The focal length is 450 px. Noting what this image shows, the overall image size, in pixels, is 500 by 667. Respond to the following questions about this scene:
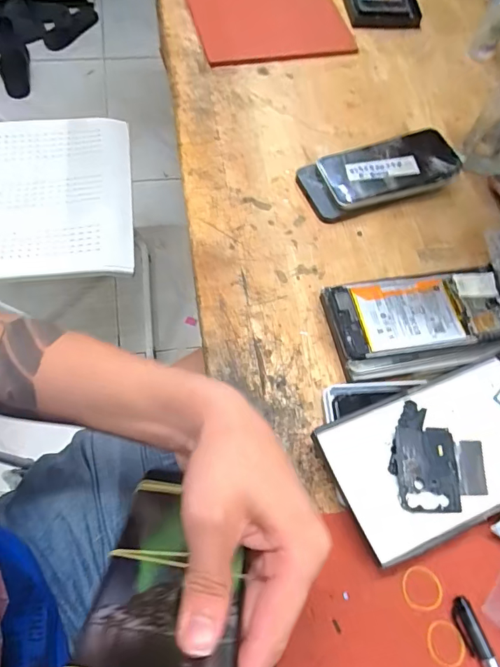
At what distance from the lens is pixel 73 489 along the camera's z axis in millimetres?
464

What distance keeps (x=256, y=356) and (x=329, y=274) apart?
0.117 meters

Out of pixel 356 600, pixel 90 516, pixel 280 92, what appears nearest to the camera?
pixel 356 600

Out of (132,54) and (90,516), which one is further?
(132,54)

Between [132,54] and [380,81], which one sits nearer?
[380,81]

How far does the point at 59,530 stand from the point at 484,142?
23.77 inches

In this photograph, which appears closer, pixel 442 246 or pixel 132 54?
pixel 442 246

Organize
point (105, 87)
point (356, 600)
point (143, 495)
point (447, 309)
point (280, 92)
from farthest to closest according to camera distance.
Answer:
1. point (105, 87)
2. point (280, 92)
3. point (447, 309)
4. point (356, 600)
5. point (143, 495)

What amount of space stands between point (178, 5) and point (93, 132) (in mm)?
336

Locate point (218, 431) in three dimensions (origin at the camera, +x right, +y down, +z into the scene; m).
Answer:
(-0.017, 0.053, 0.235)

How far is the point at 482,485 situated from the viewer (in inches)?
13.49

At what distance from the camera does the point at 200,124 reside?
0.525 m

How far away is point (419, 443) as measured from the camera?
345 millimetres

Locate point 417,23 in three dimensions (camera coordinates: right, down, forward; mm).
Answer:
(217, -399, 626)

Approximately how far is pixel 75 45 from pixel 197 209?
4.801ft

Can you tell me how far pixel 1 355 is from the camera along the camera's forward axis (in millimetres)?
317

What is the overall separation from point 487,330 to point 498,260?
73mm

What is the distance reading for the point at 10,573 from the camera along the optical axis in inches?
14.37

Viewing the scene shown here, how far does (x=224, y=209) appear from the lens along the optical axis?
1.553 ft

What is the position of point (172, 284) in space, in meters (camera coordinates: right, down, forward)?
(-0.212, -0.130, 1.241)

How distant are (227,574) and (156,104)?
153.1 cm

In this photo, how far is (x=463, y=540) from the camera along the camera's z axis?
33.5 cm

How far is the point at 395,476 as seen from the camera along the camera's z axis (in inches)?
13.38
